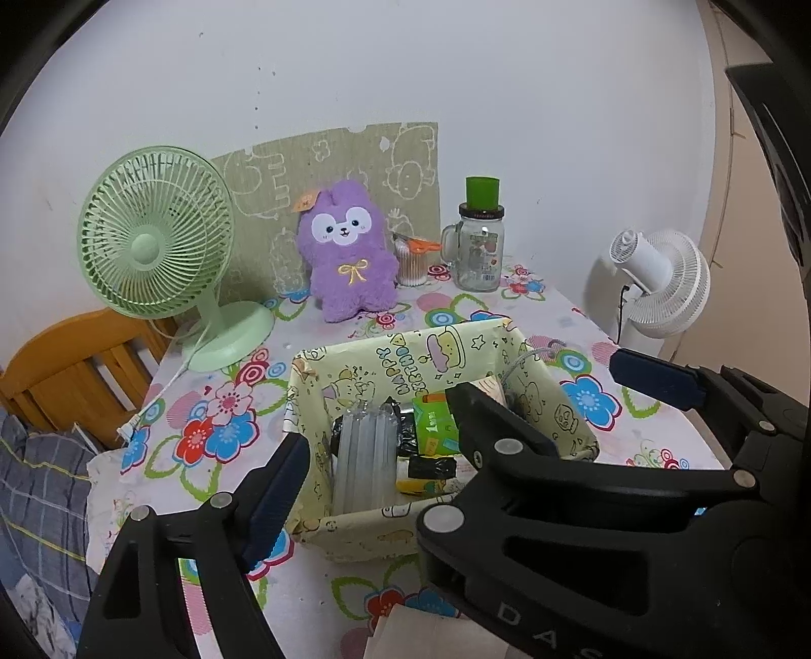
To tow the green desk fan toward the nearer side edge of the picture, do you pull it left?
yes
In a depth map where nearer surfaces are rendered brighter, which of the green desk fan or the green lid would appear darker?
the green lid
If I put my fingers on the left side of the purple plush, from the camera's view, are they between the purple plush and the green lid?
no
If only the right half of the picture were kept, would the green desk fan be cropped out?
yes
Cutting a taut straight cable from the camera to each object, which object, the green desk fan or the green lid, gets the longer cable?
the green lid
